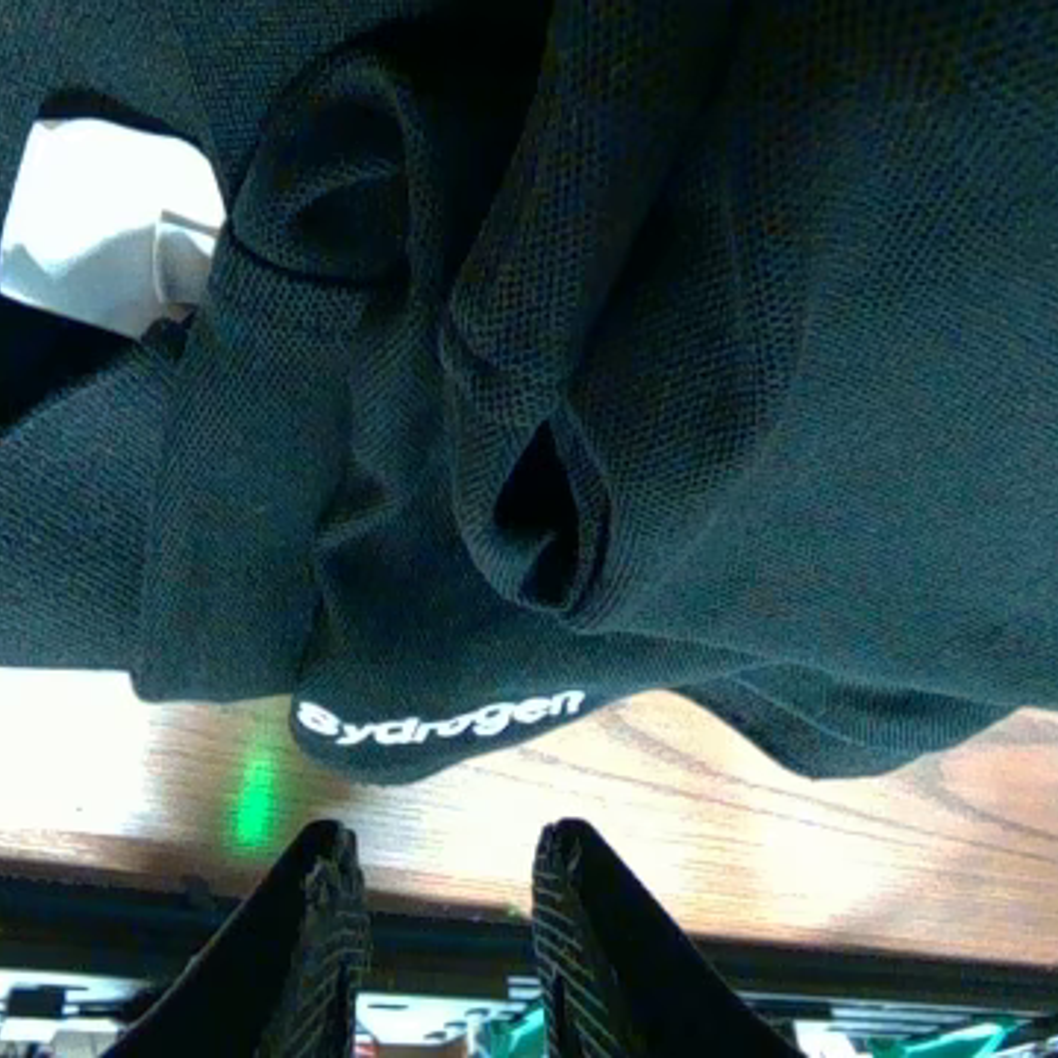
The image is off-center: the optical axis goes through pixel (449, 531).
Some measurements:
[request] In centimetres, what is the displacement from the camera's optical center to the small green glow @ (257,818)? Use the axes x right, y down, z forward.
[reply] (-5.7, 8.4, 27.7)
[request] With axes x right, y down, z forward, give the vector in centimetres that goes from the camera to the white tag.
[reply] (-4.4, -4.1, 12.3)
